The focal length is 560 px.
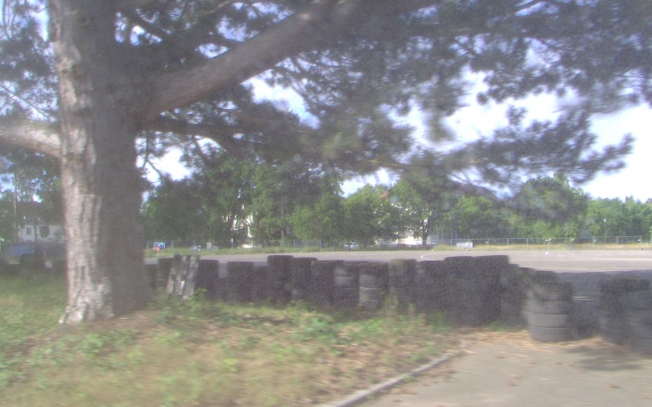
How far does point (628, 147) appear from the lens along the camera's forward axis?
977 cm

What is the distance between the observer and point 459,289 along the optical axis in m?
9.29

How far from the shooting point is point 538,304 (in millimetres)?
7753

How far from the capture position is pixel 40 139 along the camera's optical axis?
29.2 ft

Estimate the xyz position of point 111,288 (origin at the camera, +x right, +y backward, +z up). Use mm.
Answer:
(-2660, -6991, -1022)

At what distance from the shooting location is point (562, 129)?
10929 millimetres

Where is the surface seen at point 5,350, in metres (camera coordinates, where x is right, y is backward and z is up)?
(-3.42, -6.02, -1.52)

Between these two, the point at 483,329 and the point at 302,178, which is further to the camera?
the point at 302,178

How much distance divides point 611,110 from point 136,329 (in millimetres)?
5303

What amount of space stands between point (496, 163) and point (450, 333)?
10.9ft

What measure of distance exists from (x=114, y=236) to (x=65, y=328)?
120 cm

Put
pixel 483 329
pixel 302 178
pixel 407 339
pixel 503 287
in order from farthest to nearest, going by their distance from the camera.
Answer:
pixel 302 178
pixel 503 287
pixel 483 329
pixel 407 339

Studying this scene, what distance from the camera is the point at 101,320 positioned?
6724 mm

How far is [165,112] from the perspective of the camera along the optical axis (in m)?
7.78

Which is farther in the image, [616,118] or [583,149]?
[583,149]

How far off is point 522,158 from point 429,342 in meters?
4.23

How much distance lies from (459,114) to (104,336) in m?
4.43

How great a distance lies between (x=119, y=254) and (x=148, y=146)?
6078 millimetres

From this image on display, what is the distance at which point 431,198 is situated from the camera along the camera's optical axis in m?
10.5

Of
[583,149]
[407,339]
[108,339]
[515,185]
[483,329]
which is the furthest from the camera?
[583,149]

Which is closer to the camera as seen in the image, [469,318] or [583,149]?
[469,318]

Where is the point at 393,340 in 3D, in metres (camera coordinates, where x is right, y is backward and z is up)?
(0.84, -6.86, -1.64)

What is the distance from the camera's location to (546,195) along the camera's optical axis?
32.3 ft
